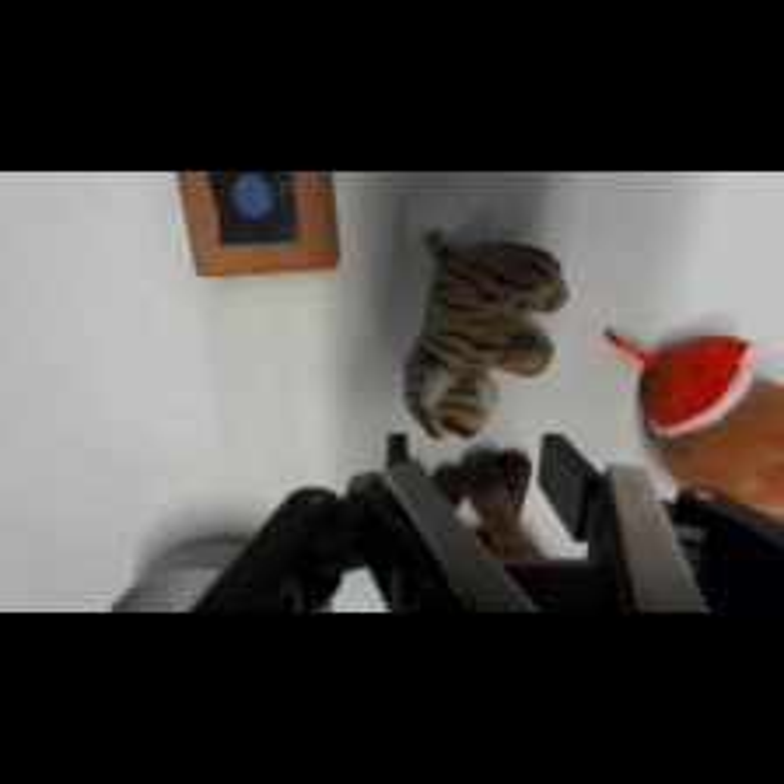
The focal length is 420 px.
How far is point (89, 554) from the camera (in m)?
0.385
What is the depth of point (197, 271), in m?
0.273
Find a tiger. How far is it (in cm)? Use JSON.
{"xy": [474, 327], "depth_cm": 26.6}
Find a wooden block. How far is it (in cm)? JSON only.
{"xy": [239, 222], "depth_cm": 26.3}
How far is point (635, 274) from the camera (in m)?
0.310
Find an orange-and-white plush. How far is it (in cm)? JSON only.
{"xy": [719, 425], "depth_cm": 28.0}
